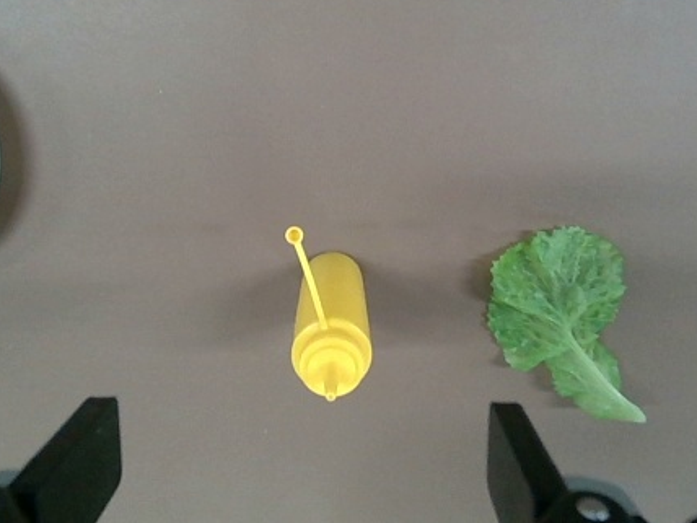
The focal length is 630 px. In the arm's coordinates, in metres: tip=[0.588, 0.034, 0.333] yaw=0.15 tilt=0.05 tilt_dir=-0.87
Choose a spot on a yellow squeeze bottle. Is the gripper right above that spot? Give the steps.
Yellow squeeze bottle: at (331, 342)
Going straight down, the gripper lands at: (321, 195)
Error right in the image ≈ 0.006 m
Error up in the image ≈ -0.061 m
Image right, in the arm's axes = (cos(yaw), sin(yaw)) = (cos(0.15), sin(0.15)) = (0.989, 0.149)
Image up, in the arm's axes = (-sin(yaw), cos(yaw)) = (-0.149, 0.989)
Move = error right · image right + error up · image up = 0.006 · (0.989, 0.149) + (-0.061) · (-0.149, 0.989) = (0.015, -0.059) m
New position = tip + move = (0.588, 0.034) + (0.015, -0.059) = (0.603, -0.025) m
Distance to move = √(0.015² + (-0.059)²) = 0.061 m
Lined up (within 0.02 m)? 0.061 ≥ 0.02, so no
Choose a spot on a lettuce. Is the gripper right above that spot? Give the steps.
Lettuce: at (559, 289)
Going straight down, the gripper lands at: (321, 195)
Error right in the image ≈ 0.186 m
Error up in the image ≈ -0.076 m
Image right, in the arm's axes = (cos(yaw), sin(yaw)) = (cos(0.15), sin(0.15)) = (0.989, 0.149)
Image up, in the arm's axes = (-sin(yaw), cos(yaw)) = (-0.149, 0.989)
Move = error right · image right + error up · image up = 0.186 · (0.989, 0.149) + (-0.076) · (-0.149, 0.989) = (0.195, -0.047) m
New position = tip + move = (0.588, 0.034) + (0.195, -0.047) = (0.783, -0.013) m
Distance to move = √(0.195² + (-0.047)²) = 0.201 m
Lined up (within 0.02 m)? 0.201 ≥ 0.02, so no
